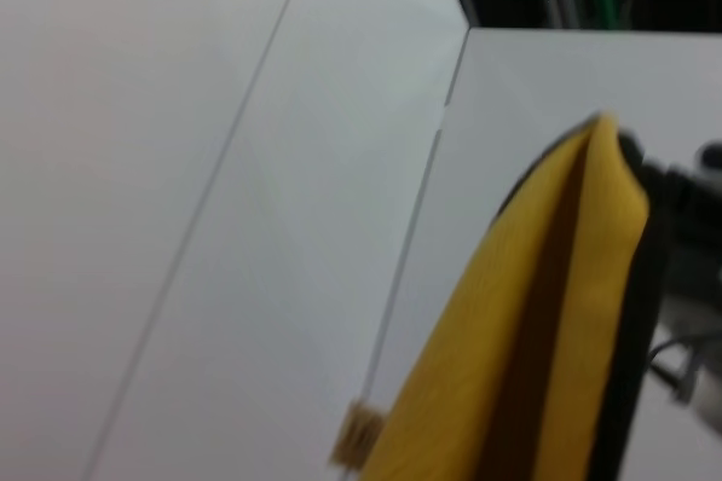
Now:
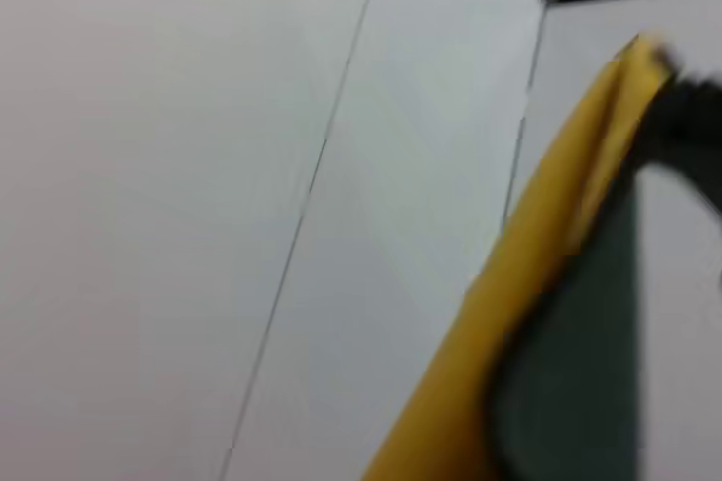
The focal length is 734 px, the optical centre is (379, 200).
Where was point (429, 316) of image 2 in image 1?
[321, 325]
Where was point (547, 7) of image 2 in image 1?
[469, 30]
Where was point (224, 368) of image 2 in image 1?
[91, 365]
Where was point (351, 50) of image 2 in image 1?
[270, 41]
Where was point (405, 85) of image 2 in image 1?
[323, 86]
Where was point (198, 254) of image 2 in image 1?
[76, 239]
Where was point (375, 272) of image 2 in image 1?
[270, 276]
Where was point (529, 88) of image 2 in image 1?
[445, 106]
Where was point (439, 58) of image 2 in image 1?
[360, 64]
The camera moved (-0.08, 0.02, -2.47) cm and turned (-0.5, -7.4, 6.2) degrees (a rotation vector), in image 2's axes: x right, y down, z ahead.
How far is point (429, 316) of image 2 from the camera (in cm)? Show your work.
In image 1: (321, 325)
Lens distortion: small
With the camera's turn undone = (321, 325) rotated by (0.5, 7.4, -6.2) degrees = (429, 319)
Parallax in y = 319 − 316 = 3 px, too small to triangulate
Depth ≈ 87.0 cm
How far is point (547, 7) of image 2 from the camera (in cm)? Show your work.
In image 1: (469, 30)
Lens distortion: small
With the camera's turn undone = (469, 30) rotated by (0.5, 7.4, -6.2) degrees = (547, 5)
Parallax in y = 5 − 7 = -2 px, too small to triangulate
Depth ≈ 120.9 cm
